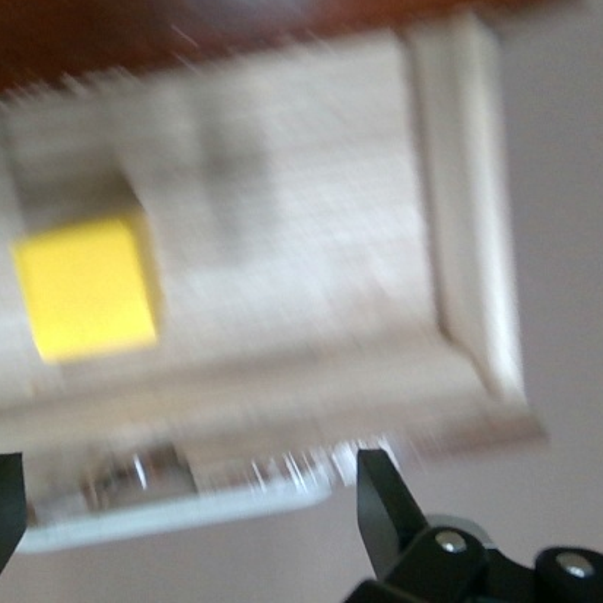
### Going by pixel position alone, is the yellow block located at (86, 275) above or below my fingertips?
The yellow block located at (86, 275) appears above the fingertips in the camera image.

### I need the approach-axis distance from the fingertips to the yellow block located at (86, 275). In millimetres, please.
106 millimetres in the pointing direction.

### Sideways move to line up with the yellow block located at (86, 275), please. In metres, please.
Looks like 0.054 metres left.

